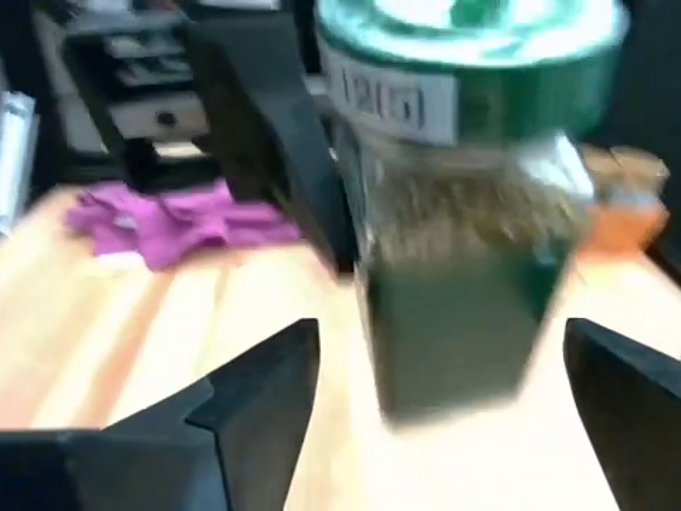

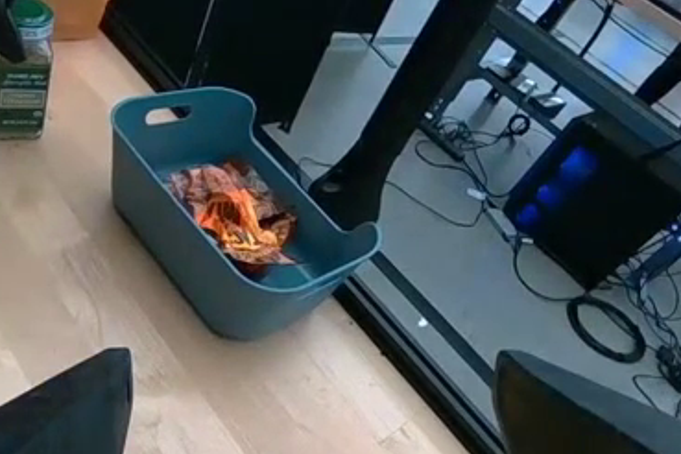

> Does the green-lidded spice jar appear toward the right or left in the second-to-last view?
right
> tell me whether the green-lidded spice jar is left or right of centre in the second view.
left
